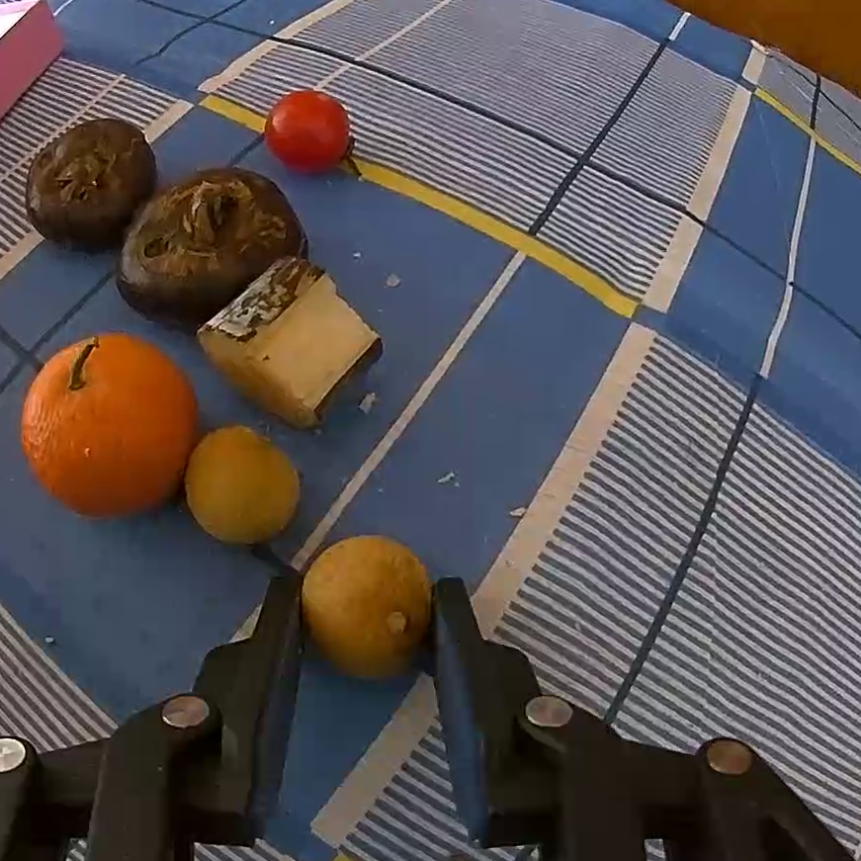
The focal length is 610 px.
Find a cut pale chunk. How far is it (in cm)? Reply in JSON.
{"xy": [287, 343], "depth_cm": 12.0}
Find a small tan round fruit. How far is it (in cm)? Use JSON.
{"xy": [364, 592], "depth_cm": 10.8}
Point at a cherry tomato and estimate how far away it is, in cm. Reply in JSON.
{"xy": [308, 124], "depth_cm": 16.1}
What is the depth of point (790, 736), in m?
0.108
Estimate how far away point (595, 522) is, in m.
0.132
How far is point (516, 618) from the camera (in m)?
0.125
